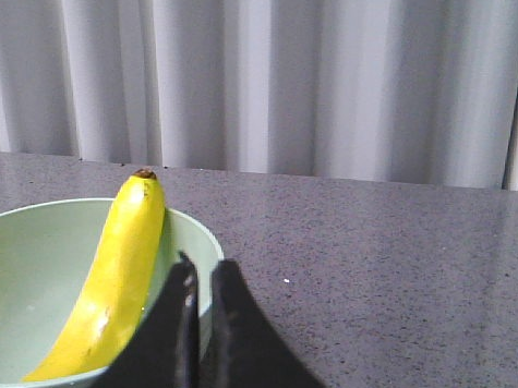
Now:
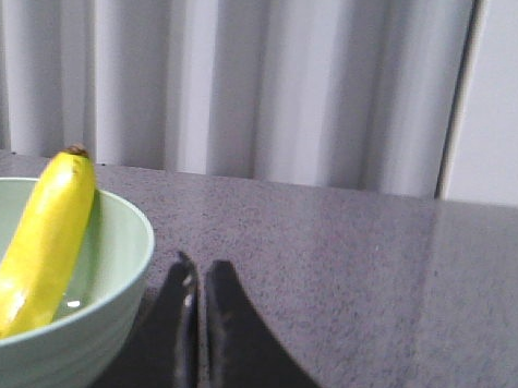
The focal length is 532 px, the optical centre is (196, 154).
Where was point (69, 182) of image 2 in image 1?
[141, 205]
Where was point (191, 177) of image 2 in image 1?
[252, 176]
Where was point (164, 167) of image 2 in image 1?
[225, 166]
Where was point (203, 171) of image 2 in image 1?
[264, 169]
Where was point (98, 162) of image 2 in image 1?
[163, 165]
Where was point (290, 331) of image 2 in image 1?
[359, 339]
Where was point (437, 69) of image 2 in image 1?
[504, 58]
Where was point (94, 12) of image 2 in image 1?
[150, 21]
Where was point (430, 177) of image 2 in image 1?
[499, 168]
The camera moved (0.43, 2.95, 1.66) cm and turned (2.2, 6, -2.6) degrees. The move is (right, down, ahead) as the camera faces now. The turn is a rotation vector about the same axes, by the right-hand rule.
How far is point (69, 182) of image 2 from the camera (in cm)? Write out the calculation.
Same point in image 1: (141, 205)
Lens distortion: small
Corrected for the turn = (141, 205) rotated by (-2.2, -6, 2.6) degrees = (81, 223)
Disparity in y = 223 - 182 = 41 px
Pixels from centre = 223 - 154 = 69 px
Depth = (focal length × move down - pixels from centre × move ahead) / disparity = (532 × 2.95 - 69 × 1.66) / 41 = (1569.4 - 114.54) / 41 = 1454.86 / 41 = 35.5 cm
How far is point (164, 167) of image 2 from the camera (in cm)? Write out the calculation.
Same point in image 1: (225, 166)
Lens distortion: small
Corrected for the turn = (225, 166) rotated by (-2.2, -6, 2.6) degrees = (168, 187)
Disparity in y = 187 - 167 = 20 px
Pixels from centre = 187 - 154 = 33 px
Depth = (focal length × move down - pixels from centre × move ahead) / disparity = (532 × 2.95 - 33 × 1.66) / 20 = (1569.4 - 54.78) / 20 = 1514.62 / 20 = 75.7 cm
